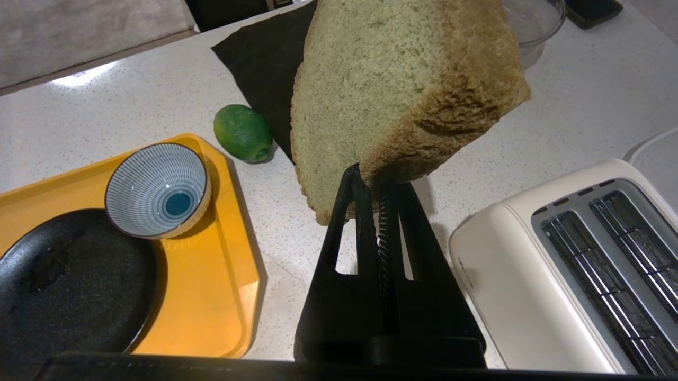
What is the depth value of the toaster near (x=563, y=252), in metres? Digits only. 0.255
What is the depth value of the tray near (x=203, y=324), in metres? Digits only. 0.371
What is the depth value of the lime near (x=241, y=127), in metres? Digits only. 0.411
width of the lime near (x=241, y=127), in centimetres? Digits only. 7.7
